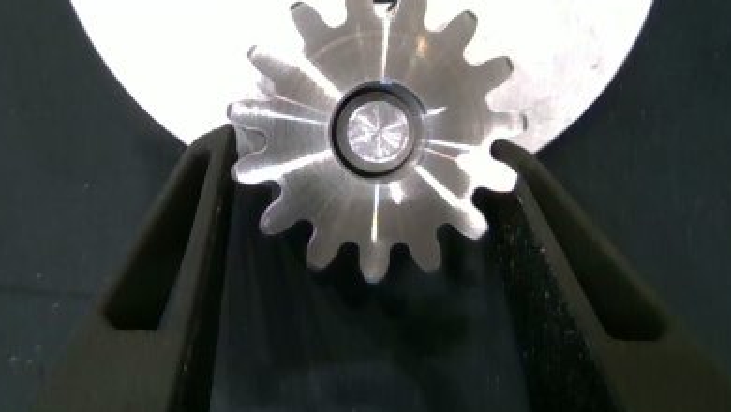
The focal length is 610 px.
Pixel <370, 246> and pixel <74, 405>: which is further from the camera? Reply in plain English. In this photo, of pixel <370, 246> and pixel <74, 405>, the more distant one is pixel <370, 246>.
If I'm looking through this camera, how far away is pixel <267, 66>? Reply in plain English. Pixel <267, 66> is at a depth of 10.1 centimetres.
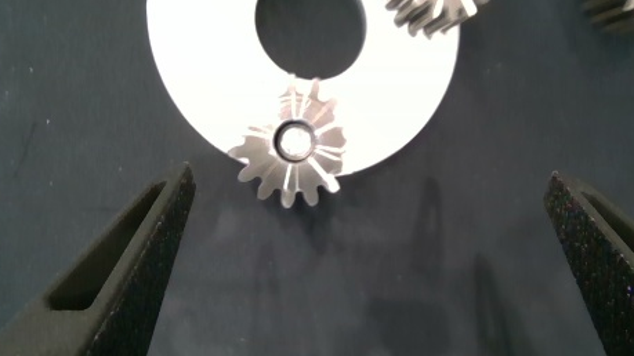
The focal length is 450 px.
Pixel <399, 302> and pixel <183, 185>: which is further from the camera? Reply in plain English. In this photo, of pixel <399, 302> and pixel <183, 185>, the more distant one is pixel <399, 302>.
If I'm looking through this camera, how far away is pixel <449, 46>? Reply in plain English. Pixel <449, 46> is at a depth of 21.3 centimetres.
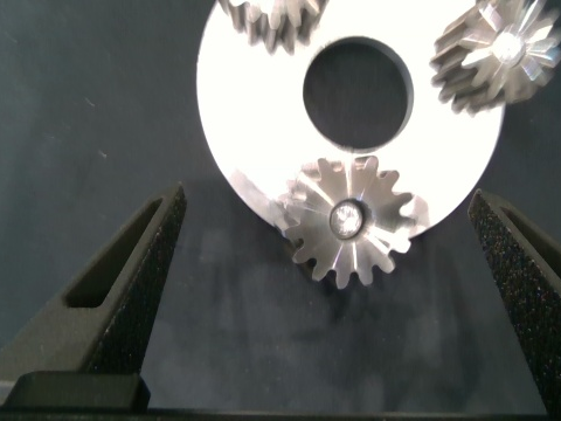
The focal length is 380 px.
If I'm looking through this camera, how far away is pixel <496, 326>? Reply in plain English. Pixel <496, 326> is at a depth of 19.1 centimetres.
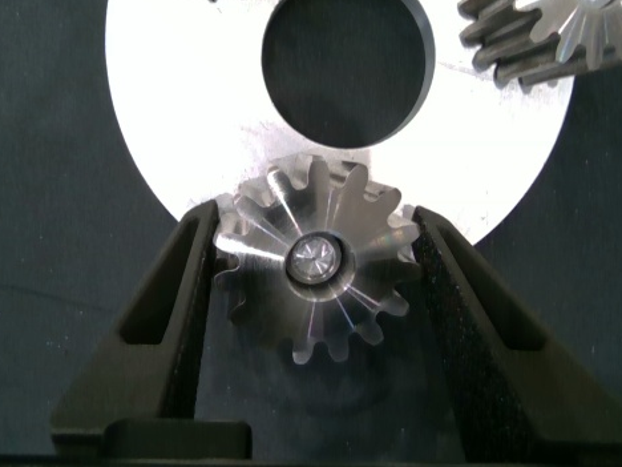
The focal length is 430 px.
If I'm looking through this camera, how far away is pixel <73, 97>? Reply in plain English. Pixel <73, 97> is at a depth of 12.3 centimetres.
